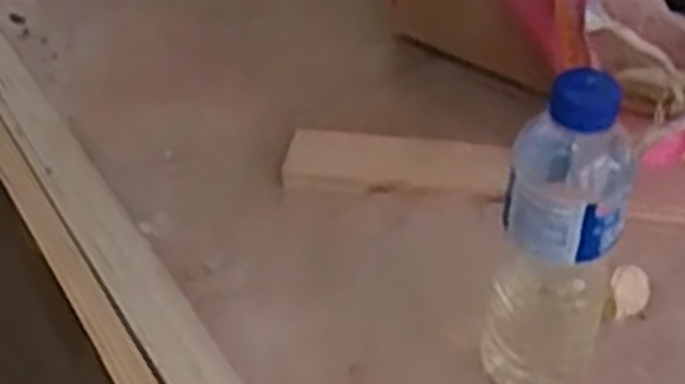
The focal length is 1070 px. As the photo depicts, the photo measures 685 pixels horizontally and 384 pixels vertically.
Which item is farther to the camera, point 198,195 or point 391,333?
point 198,195

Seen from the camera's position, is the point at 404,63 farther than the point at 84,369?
Yes

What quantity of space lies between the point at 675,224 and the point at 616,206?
0.649 ft

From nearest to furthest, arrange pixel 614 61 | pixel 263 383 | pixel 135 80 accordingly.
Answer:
pixel 263 383, pixel 614 61, pixel 135 80

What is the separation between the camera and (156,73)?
2.720 ft

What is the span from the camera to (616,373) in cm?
61.7

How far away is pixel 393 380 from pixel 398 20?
0.343m

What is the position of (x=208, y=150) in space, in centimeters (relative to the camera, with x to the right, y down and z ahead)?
(-9.5, -2.9, 75.5)

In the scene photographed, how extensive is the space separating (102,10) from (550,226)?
518 mm

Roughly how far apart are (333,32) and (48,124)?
9.98 inches

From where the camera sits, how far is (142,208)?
717mm

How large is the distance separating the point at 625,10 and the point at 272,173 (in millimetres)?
260

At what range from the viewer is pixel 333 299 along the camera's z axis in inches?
26.22

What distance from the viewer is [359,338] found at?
2.100 ft

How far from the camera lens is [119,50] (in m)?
0.856

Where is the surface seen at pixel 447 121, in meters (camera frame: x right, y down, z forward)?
(0.082, -0.055, 0.831)

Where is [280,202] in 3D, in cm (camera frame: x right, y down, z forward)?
(-4.2, 0.7, 72.4)

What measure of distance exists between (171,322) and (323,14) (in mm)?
372

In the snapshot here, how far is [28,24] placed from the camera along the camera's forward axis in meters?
0.868

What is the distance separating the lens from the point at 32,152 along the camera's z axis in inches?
27.34

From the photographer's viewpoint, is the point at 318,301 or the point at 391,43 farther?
the point at 391,43

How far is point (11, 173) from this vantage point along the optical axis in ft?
2.206

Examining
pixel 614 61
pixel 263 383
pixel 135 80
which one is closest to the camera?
pixel 263 383
